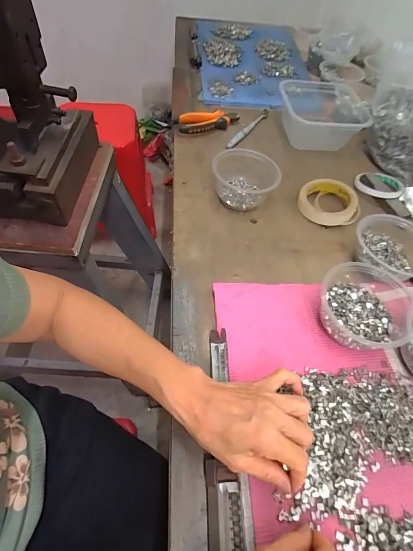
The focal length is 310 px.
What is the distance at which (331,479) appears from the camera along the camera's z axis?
324mm

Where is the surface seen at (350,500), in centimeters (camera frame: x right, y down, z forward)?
(14.2, 22.2, 31.7)

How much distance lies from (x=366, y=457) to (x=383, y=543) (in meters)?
0.069

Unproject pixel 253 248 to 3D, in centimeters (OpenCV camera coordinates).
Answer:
(7.7, -4.6, 50.4)

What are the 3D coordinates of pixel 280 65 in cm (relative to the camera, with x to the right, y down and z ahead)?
(20.8, -59.4, 84.1)

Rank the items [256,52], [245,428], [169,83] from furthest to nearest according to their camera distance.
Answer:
[169,83]
[256,52]
[245,428]

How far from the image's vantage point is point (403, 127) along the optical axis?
0.588 m

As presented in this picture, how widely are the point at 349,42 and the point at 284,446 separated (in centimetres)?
100.2

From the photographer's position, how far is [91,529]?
18.36 inches

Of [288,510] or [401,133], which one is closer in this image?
[288,510]

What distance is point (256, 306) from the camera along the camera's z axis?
428 millimetres

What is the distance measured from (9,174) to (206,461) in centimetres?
47.5

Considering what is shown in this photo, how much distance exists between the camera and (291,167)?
0.606m

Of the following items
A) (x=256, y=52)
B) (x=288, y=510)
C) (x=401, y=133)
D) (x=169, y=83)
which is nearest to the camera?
(x=288, y=510)

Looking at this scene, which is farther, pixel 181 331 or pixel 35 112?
pixel 35 112

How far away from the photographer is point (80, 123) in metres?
0.551

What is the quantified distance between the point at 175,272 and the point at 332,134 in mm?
439

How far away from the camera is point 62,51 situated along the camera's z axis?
123.6cm

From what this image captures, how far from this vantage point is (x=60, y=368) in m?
0.884

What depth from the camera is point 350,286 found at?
1.406 feet

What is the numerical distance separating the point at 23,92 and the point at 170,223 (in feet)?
3.705

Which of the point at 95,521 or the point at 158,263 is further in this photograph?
the point at 158,263

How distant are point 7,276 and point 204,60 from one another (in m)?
0.822
